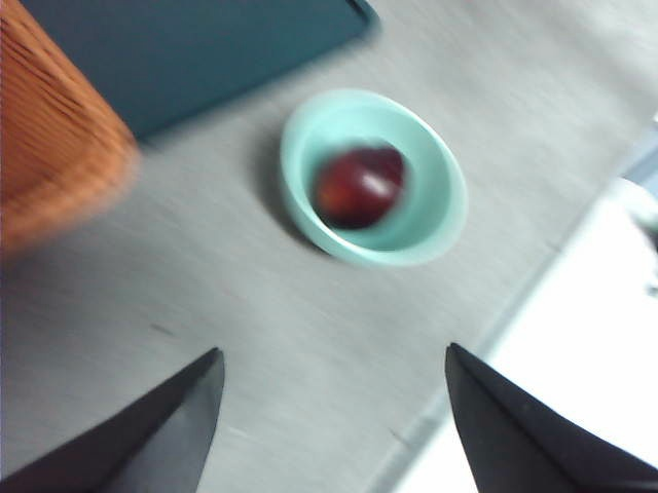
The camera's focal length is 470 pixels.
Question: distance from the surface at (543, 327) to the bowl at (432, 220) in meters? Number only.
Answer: 0.133

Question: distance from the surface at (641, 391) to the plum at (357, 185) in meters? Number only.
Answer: 0.292

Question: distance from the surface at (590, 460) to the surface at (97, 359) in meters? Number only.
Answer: 0.244

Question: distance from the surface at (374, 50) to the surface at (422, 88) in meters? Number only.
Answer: 0.054

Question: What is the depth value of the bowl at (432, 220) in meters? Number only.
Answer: 0.322

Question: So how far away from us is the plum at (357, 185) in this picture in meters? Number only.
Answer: 0.301

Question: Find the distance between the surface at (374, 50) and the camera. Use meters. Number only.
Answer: 0.416

